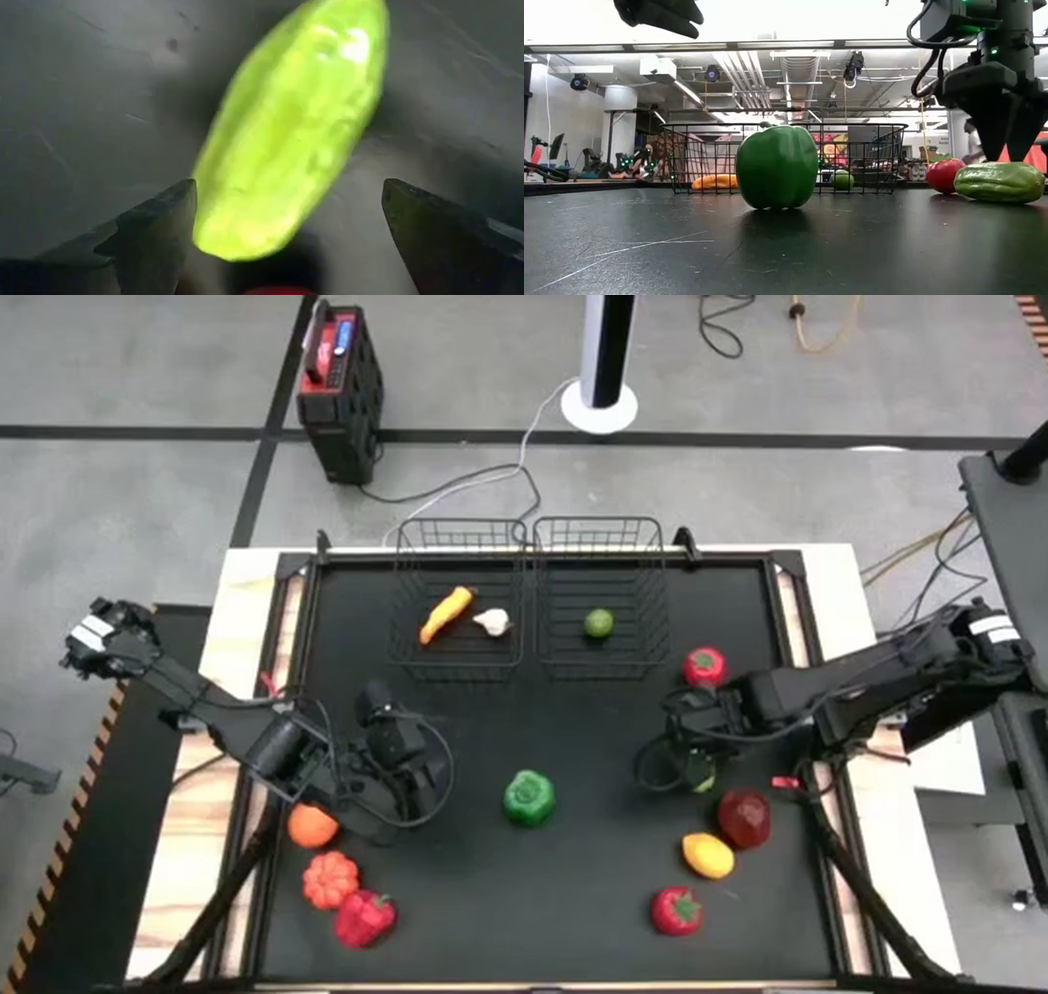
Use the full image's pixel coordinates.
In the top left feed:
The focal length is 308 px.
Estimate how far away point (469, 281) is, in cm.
6.8
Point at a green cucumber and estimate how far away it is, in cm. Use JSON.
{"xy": [294, 131], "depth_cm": 10.2}
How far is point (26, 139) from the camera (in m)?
0.16
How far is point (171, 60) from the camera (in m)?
0.14
